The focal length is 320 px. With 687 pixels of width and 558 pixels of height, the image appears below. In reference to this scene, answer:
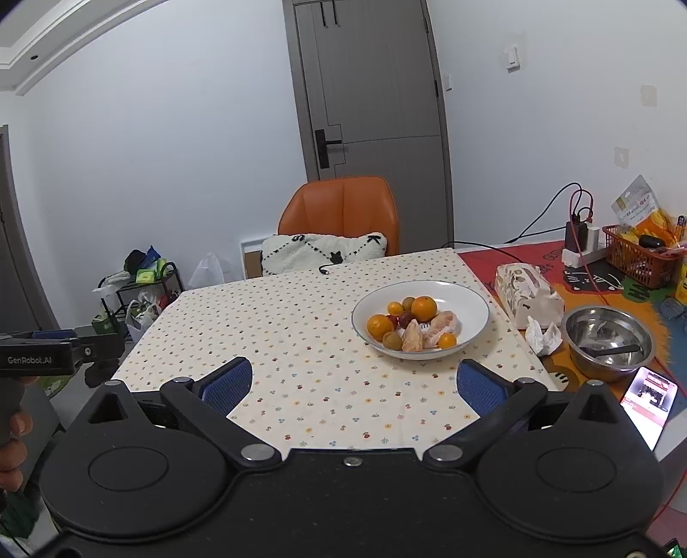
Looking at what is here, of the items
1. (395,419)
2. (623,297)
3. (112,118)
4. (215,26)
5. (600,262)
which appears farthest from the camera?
(112,118)

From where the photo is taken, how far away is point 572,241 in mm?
592

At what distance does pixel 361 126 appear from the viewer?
5.633 feet

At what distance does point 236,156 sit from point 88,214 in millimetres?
1265

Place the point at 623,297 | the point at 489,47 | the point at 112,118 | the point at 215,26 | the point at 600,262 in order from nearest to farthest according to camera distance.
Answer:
1. the point at 623,297
2. the point at 600,262
3. the point at 489,47
4. the point at 215,26
5. the point at 112,118

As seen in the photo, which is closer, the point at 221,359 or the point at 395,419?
the point at 395,419

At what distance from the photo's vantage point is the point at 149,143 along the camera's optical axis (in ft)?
5.261

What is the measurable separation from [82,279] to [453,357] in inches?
107.73

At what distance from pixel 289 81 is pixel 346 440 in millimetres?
1881

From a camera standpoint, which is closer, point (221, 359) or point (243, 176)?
point (221, 359)

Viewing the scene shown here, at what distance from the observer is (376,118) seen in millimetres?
1704

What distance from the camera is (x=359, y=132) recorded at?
173.2 cm

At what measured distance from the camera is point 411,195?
6.262 feet

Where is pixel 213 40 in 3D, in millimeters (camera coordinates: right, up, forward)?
(-853, 1481, 1398)

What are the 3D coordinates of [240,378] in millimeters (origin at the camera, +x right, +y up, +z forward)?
(-45, -38, 118)

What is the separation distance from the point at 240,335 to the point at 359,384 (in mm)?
258

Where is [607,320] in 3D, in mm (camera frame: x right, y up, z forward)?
(364, -54, 350)

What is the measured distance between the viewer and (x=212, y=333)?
1.821ft

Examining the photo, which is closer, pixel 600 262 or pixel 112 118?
pixel 600 262

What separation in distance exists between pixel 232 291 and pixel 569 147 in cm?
106.7

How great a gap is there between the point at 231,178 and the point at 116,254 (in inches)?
42.02

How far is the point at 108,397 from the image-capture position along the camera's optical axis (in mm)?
67

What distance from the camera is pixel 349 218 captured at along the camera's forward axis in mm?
1181
